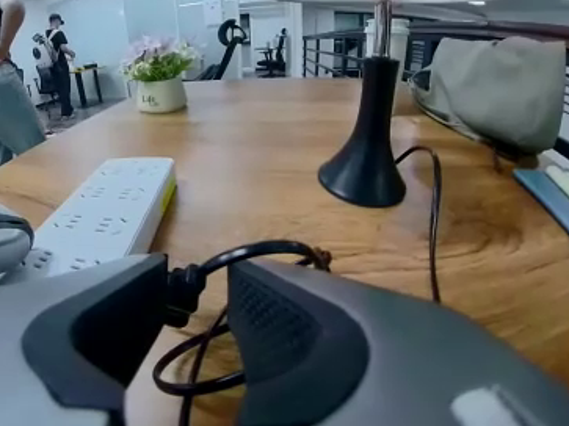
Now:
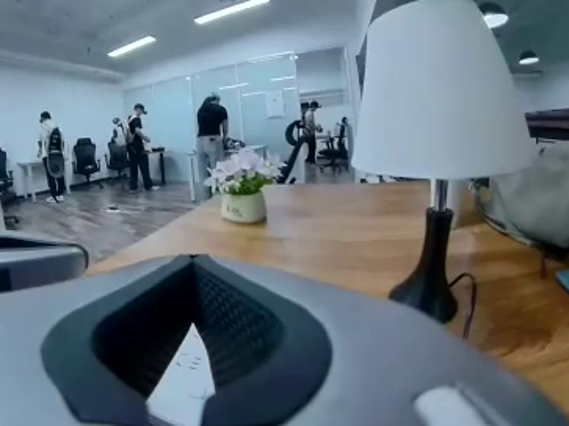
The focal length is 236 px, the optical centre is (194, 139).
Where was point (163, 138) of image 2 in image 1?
[94, 53]
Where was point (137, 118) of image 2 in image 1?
[59, 31]
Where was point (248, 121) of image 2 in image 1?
[185, 33]
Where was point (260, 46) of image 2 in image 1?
out of view
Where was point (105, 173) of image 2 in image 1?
[38, 98]
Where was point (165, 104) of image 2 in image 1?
[94, 16]
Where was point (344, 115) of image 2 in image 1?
[283, 26]
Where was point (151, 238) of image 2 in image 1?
[57, 139]
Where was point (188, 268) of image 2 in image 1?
on the gripper
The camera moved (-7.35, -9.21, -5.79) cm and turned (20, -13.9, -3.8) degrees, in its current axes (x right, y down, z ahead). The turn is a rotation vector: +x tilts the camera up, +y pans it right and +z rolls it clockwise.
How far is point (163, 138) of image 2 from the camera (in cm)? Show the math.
Same point in image 1: (94, 53)
Lens distortion: too large to triangulate
Depth ≈ 523.4 cm
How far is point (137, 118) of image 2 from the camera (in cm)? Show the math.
Same point in image 1: (59, 31)
Lens distortion: too large to triangulate
Depth ≈ 383.3 cm
